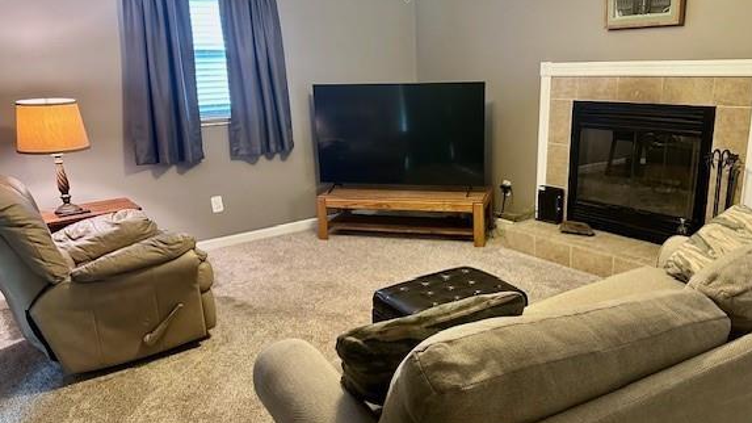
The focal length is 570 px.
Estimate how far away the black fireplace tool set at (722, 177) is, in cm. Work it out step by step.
Endpoints: (717, 148), (717, 215)
Real span ≈ 39.9 cm
Span in pixels = 215 − 148 = 67 px
Distance from the camera = focal length × real span / span in pixels = 570 × 39.9 / 67 = 339.4 cm
